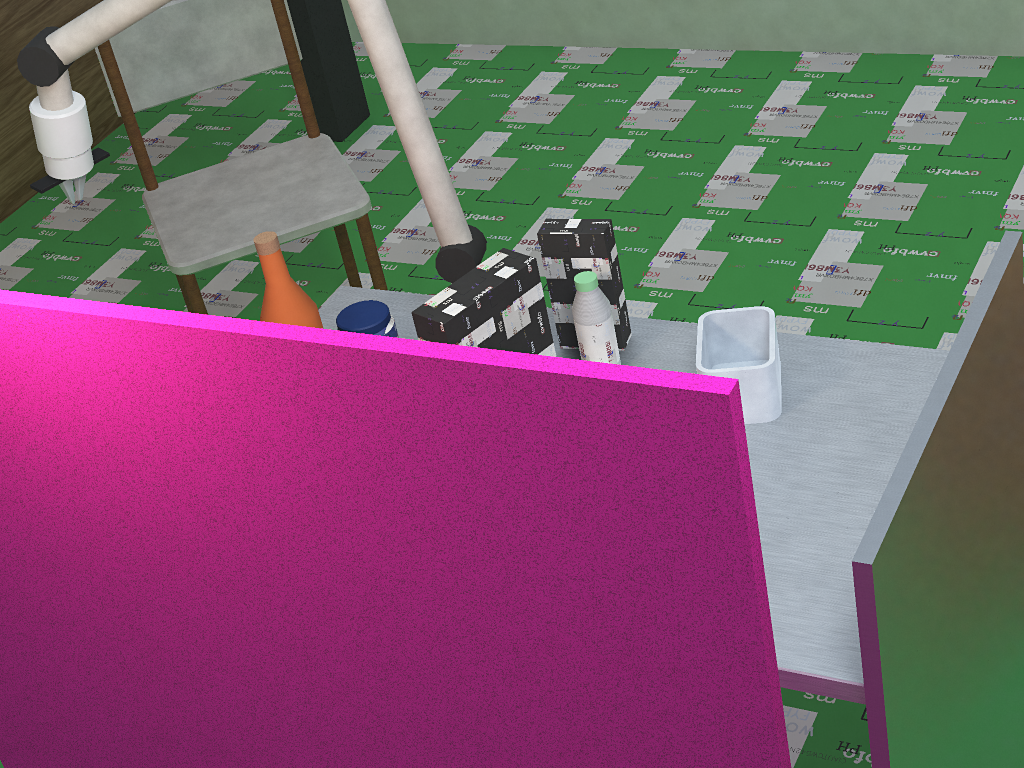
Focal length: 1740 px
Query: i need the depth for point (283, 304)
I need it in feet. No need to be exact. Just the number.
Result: 7
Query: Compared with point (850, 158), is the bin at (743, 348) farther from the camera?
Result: No
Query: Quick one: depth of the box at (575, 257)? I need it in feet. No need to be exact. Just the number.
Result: 8
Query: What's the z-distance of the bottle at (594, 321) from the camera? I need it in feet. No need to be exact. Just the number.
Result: 7
